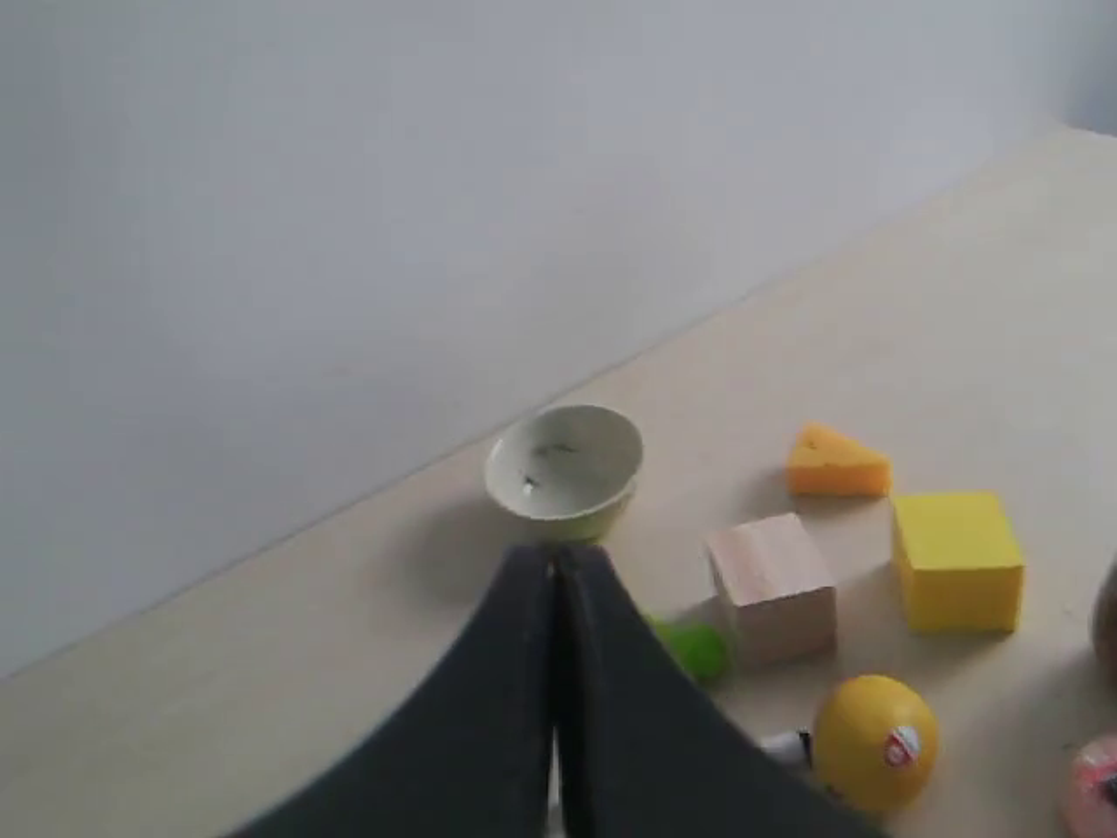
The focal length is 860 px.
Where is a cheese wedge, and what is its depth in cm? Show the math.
Pixel: (828, 463)
Endpoints: (837, 495), (840, 434)
Span in the image = √((840 - 837)² + (495 - 434)²) = 61 px
True span ≈ 4.6 cm
Distance from the camera = focal length × true span / span in the image = 860 × 4.6 / 61 = 64.9 cm
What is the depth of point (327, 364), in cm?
67.1
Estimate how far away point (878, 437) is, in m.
0.674
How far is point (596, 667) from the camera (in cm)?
8.4
